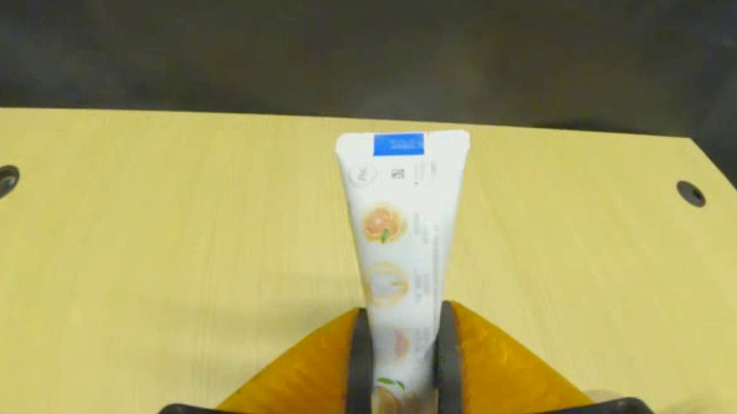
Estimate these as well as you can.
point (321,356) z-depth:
0.108 metres
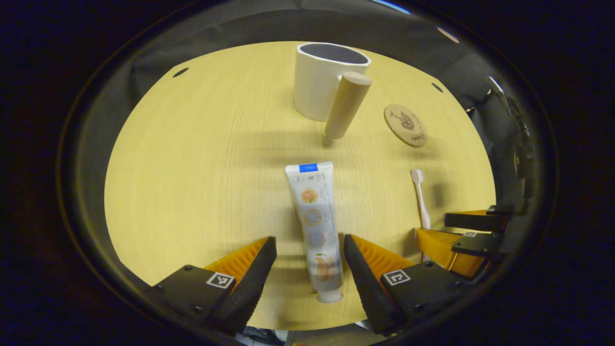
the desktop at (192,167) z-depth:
0.146 metres
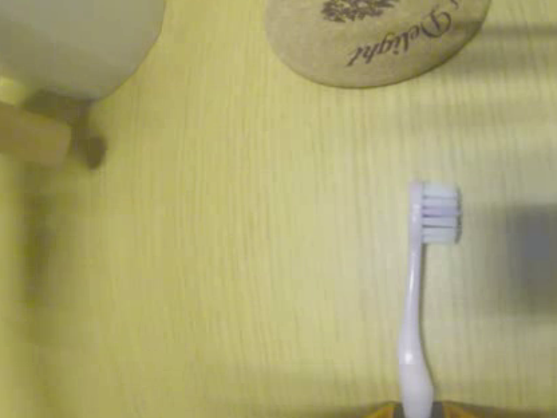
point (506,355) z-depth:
0.100 metres
